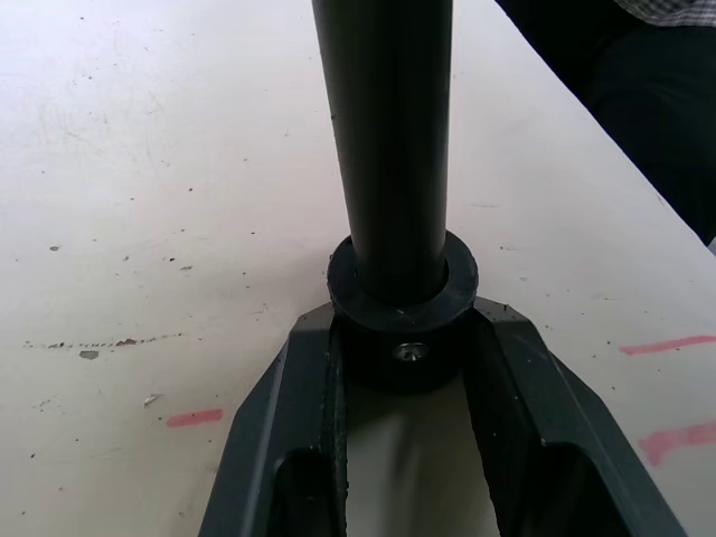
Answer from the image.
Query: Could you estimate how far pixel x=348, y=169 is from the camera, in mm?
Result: 66 millimeters
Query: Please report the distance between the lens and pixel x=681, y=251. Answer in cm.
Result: 12.1 centimeters
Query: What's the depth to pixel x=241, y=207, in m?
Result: 0.129 meters
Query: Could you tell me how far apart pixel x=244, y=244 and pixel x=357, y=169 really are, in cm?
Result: 6.5 centimeters
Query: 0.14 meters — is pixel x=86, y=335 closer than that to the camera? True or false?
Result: true
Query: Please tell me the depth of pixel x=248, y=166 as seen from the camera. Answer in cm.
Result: 14.1 centimeters
